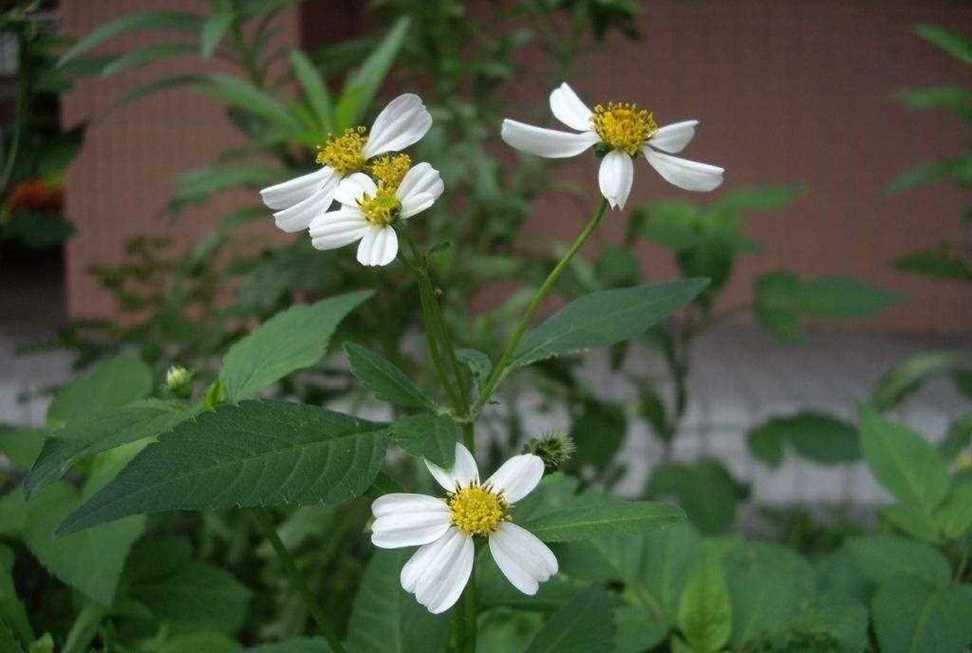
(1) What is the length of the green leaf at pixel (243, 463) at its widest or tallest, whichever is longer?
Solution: approx. 4.4cm
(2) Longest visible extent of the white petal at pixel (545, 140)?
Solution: approx. 1.4cm
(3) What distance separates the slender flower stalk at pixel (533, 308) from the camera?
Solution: approx. 24.1cm
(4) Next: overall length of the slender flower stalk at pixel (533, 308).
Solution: approx. 3.7cm
